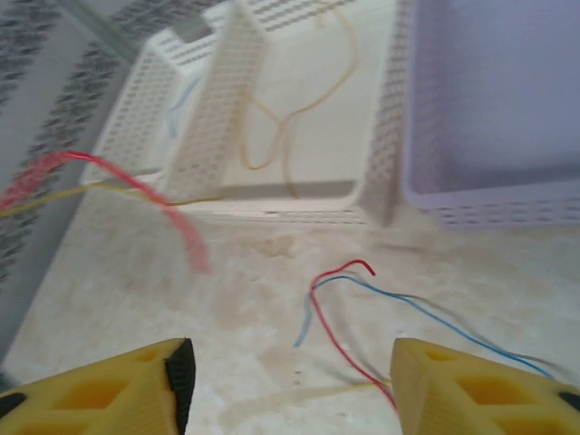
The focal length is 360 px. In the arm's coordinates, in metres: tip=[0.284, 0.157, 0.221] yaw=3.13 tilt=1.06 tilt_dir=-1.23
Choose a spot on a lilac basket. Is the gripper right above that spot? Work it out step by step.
Lilac basket: at (492, 144)
Spot straight below the gripper: (447, 393)
Error right in the picture ≈ 0.078 m
Error up in the picture ≈ 0.190 m
Picture right, in the arm's axes = (cos(yaw), sin(yaw)) = (cos(3.13), sin(3.13)) = (-1.000, 0.012)
Picture up, in the arm's axes = (-sin(yaw), cos(yaw)) = (-0.012, -1.000)
Move = error right × picture right + error up × picture up = 0.078 × (-1.000, 0.012) + 0.190 × (-0.012, -1.000) = (-0.080, -0.189) m
Goal = tip + move = (0.284, 0.157) + (-0.080, -0.189) = (0.204, -0.032) m
Length of the move = √((-0.080)² + (-0.189)²) = 0.205 m
Lined up (within 0.02 m)? 0.205 ≥ 0.02, so no
